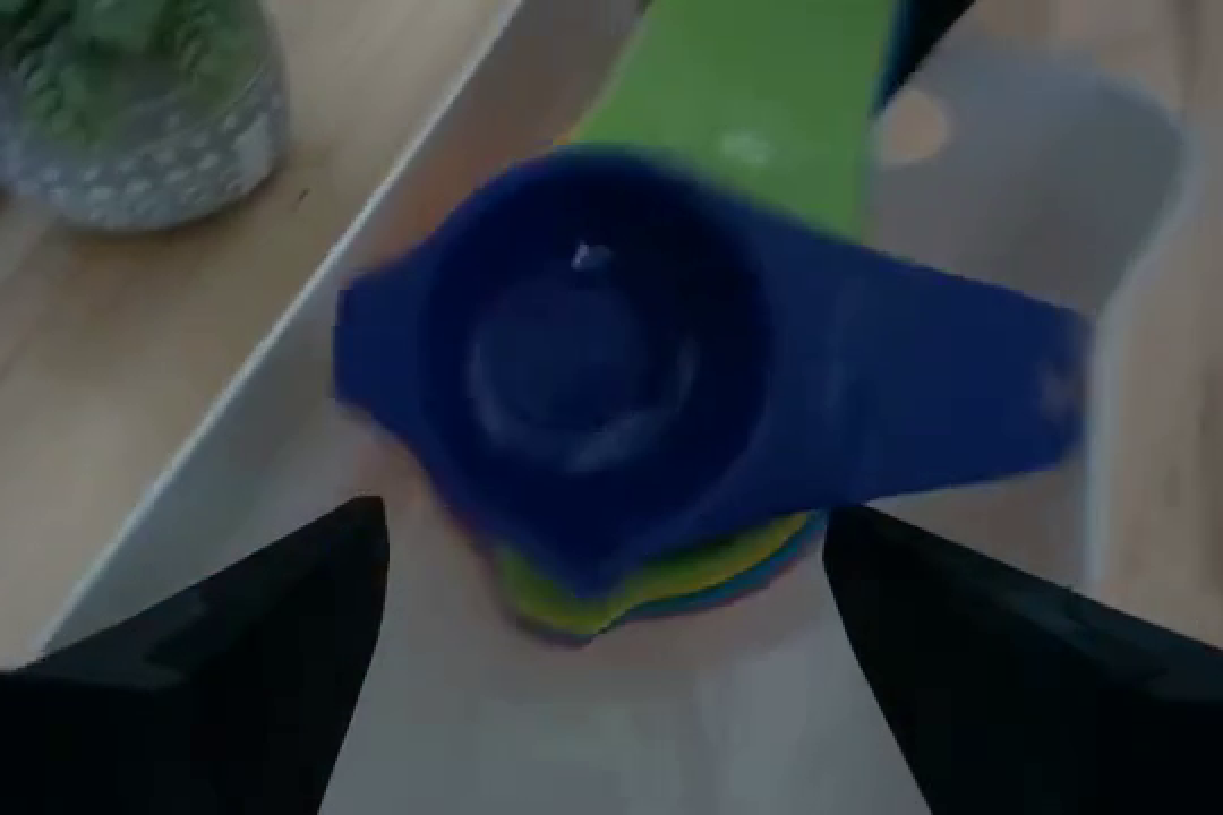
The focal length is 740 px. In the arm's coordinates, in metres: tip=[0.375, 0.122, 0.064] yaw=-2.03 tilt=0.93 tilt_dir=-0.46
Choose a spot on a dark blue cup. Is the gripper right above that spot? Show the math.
Dark blue cup: pixel (587, 372)
Going straight down, the gripper lands at: (606, 657)
Offset right in the image ≈ -0.005 m
Offset up in the image ≈ 0.024 m
Image right, in the arm's axes = (cos(yaw), sin(yaw)) = (cos(-2.03), sin(-2.03)) = (-0.443, -0.896)
Image up, in the arm's axes = (-sin(yaw), cos(yaw)) = (0.896, -0.443)
Move = offset right × image right + offset up × image up = -0.005 × (-0.443, -0.896) + 0.024 × (0.896, -0.443) = (0.024, -0.006) m
Target = tip + move = (0.375, 0.122) + (0.024, -0.006) = (0.399, 0.116) m
Distance to move = √(0.024² + (-0.006)²) = 0.025 m
Lined up (within 0.02 m)? 0.025 ≥ 0.02, so no
